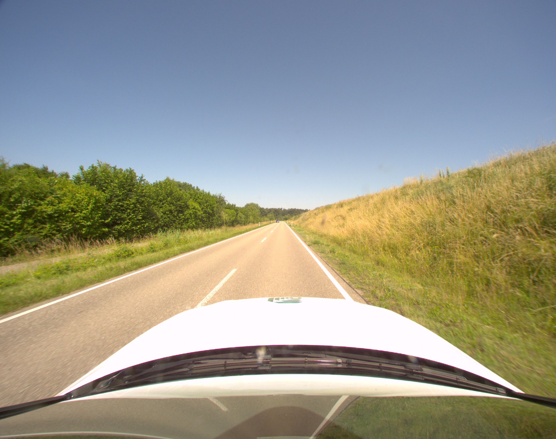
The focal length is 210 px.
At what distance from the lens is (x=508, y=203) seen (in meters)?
6.35

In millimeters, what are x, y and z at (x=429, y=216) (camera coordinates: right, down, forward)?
(5607, -62, 7885)

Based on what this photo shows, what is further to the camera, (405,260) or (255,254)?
(255,254)

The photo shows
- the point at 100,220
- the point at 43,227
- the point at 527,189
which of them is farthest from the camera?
the point at 100,220

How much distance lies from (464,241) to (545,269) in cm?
235

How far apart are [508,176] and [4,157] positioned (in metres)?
22.0

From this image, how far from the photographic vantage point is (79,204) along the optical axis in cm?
1290

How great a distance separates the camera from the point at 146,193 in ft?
61.8

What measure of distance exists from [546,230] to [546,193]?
120 cm

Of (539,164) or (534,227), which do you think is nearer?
(534,227)

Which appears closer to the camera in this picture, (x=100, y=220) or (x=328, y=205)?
(x=100, y=220)

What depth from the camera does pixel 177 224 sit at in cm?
2485

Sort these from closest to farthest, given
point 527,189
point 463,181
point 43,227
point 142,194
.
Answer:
point 527,189
point 463,181
point 43,227
point 142,194

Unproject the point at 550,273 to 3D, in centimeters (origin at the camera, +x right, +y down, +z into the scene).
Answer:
(513, 104, 396)

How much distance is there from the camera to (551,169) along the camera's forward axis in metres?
6.56

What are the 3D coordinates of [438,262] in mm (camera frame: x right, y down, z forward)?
(4739, 1330, 6290)

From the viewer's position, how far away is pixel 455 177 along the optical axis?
11.6 metres

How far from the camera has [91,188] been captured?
13848mm

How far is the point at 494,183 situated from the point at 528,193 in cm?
213

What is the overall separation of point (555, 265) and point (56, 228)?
19.8 m

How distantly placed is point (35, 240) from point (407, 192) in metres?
22.1

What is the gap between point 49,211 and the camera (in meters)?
11.4

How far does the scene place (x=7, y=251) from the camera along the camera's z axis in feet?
31.9
